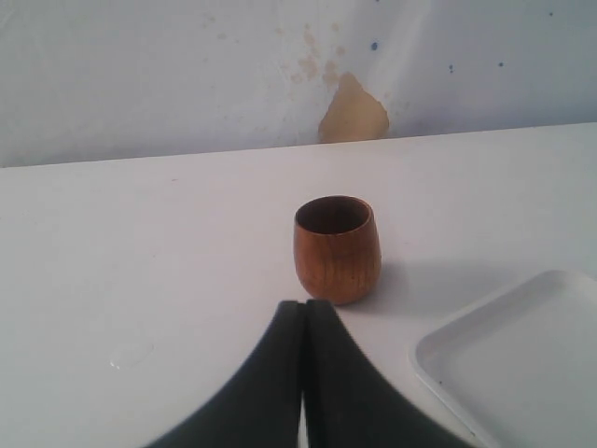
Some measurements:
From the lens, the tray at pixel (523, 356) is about 33 cm away.
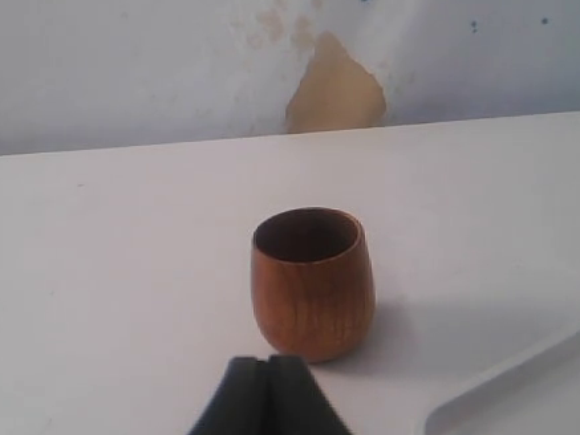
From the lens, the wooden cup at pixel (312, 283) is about 36 cm away.
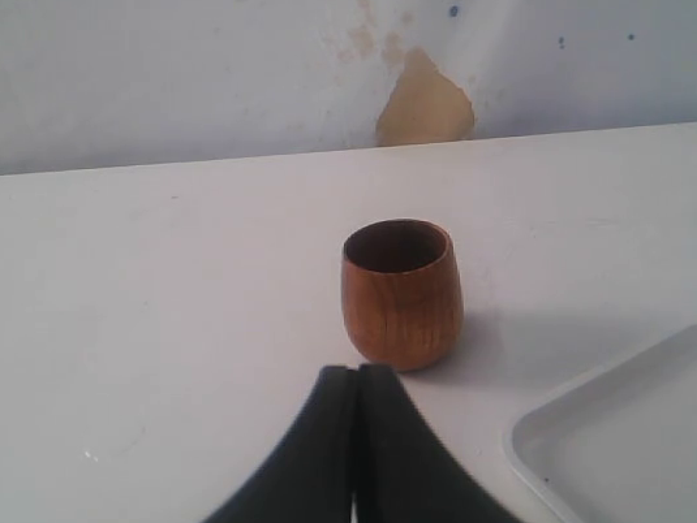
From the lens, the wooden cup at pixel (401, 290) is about 36 cm away.
